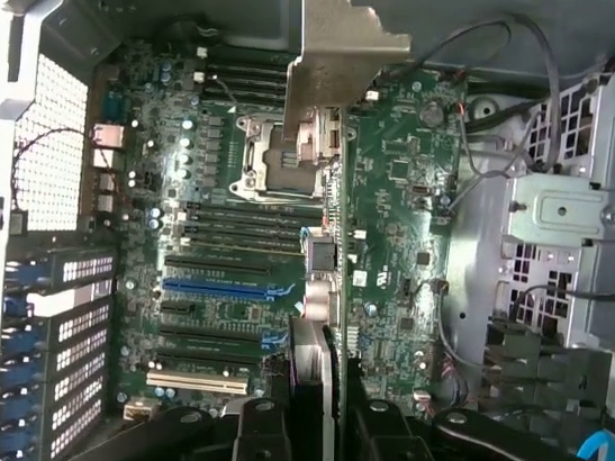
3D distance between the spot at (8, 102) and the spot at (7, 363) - 0.153 m
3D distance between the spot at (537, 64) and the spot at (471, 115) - 0.062 m
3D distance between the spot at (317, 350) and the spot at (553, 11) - 0.277 m
